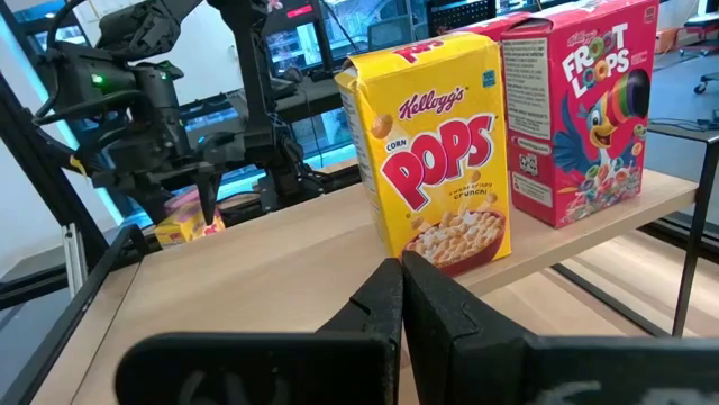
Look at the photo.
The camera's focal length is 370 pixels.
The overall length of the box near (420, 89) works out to 12.7 cm.
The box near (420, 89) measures 7.7 cm across.
